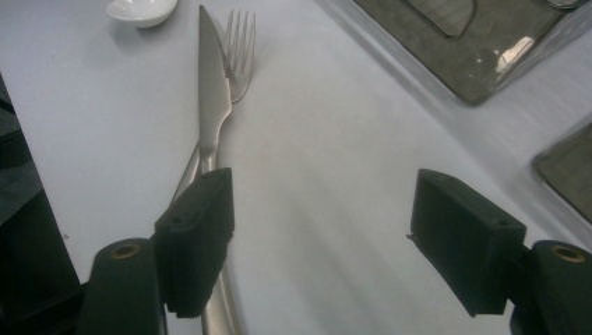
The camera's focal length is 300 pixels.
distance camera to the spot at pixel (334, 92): 8.2 inches
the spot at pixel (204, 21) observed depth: 8.6 inches
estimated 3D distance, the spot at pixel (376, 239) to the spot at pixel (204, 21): 7.4 inches
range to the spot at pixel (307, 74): 8.4 inches
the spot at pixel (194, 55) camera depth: 8.7 inches
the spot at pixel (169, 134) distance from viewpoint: 7.6 inches
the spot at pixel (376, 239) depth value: 6.6 inches
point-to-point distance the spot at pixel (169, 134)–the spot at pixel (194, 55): 2.6 inches
